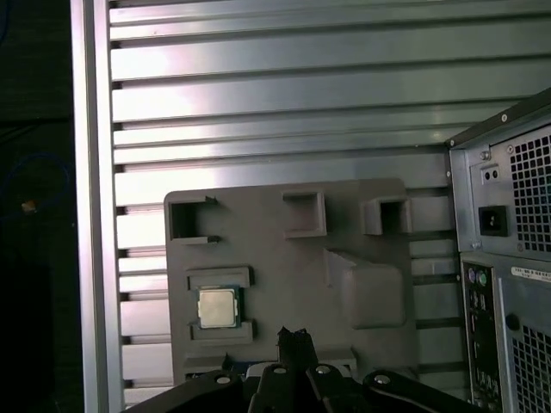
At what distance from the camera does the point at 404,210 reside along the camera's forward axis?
27.2 centimetres

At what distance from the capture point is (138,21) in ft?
1.069

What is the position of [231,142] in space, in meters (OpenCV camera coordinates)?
(-0.042, -0.064, 0.318)

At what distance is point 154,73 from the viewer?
0.322 meters

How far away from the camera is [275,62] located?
0.320 m

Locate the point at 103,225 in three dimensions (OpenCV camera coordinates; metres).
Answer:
(-0.161, 0.014, 0.316)

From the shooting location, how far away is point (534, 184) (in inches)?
8.82

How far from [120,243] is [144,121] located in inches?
4.62

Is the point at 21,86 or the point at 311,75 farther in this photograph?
the point at 21,86

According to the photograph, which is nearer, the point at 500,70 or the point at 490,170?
the point at 490,170

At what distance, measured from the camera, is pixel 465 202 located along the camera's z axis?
300mm

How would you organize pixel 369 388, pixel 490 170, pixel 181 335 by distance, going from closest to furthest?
pixel 369 388, pixel 490 170, pixel 181 335

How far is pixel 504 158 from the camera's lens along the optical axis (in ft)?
0.826

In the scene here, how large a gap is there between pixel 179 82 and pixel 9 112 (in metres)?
1.258

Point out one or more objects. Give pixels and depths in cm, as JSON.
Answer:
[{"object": "computer case", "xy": [508, 259], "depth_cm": 24.1}, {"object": "grey holder", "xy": [284, 259], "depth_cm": 30.5}]

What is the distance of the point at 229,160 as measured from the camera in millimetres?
319

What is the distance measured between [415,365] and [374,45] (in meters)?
0.297

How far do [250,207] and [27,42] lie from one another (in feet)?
4.585
